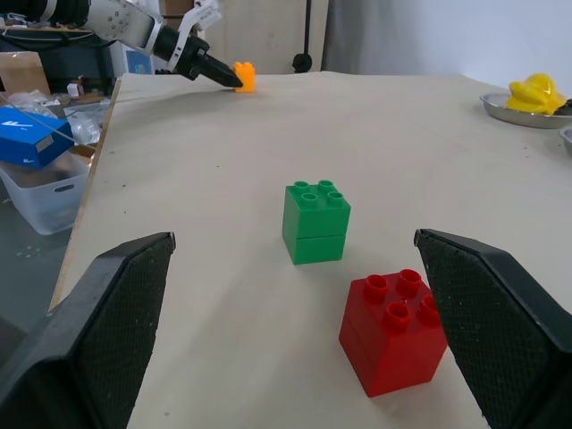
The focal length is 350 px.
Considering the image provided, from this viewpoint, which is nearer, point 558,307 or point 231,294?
point 558,307

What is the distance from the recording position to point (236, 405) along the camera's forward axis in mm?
141

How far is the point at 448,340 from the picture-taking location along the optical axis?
3.44 inches

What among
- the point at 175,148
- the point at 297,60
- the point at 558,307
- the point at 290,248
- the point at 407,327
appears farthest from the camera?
the point at 297,60

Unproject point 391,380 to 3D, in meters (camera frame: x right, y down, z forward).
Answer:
(0.046, 0.069, 0.143)

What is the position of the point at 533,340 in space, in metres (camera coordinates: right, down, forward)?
(0.044, 0.022, 0.059)

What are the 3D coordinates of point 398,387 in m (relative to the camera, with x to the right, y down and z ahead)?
(0.050, 0.074, 0.147)

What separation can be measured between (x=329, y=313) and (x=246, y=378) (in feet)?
0.19

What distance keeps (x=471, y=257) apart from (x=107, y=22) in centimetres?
52.0

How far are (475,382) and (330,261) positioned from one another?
0.15 m

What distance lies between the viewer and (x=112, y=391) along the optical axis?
0.06m

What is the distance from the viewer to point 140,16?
0.47m

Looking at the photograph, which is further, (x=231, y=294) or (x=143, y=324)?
(x=231, y=294)

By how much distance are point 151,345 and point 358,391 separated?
0.336 feet

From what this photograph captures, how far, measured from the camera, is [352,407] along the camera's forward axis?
0.468 feet

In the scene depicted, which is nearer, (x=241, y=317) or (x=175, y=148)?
(x=241, y=317)

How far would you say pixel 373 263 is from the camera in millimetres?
225

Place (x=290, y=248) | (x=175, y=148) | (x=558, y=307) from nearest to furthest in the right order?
(x=558, y=307)
(x=290, y=248)
(x=175, y=148)

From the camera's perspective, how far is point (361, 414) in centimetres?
14.0

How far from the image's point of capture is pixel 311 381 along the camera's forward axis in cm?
15.2

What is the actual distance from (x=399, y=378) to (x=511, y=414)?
0.09m

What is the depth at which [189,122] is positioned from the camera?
43.4cm

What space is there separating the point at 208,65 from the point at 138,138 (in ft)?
0.66
